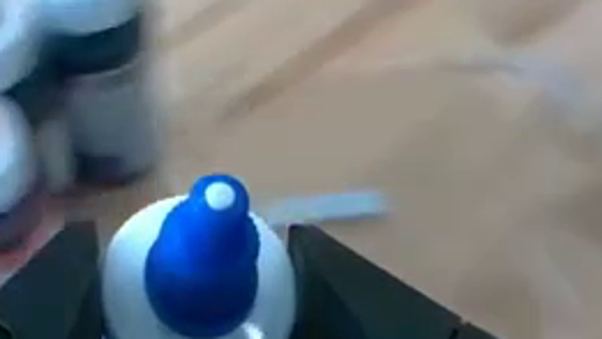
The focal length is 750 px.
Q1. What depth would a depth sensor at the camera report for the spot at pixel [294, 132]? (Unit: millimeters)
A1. 286 millimeters

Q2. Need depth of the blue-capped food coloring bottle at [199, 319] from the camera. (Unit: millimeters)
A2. 85 millimeters

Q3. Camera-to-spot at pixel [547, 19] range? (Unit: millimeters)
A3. 328 millimeters

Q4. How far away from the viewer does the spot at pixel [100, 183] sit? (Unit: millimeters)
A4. 251 millimeters

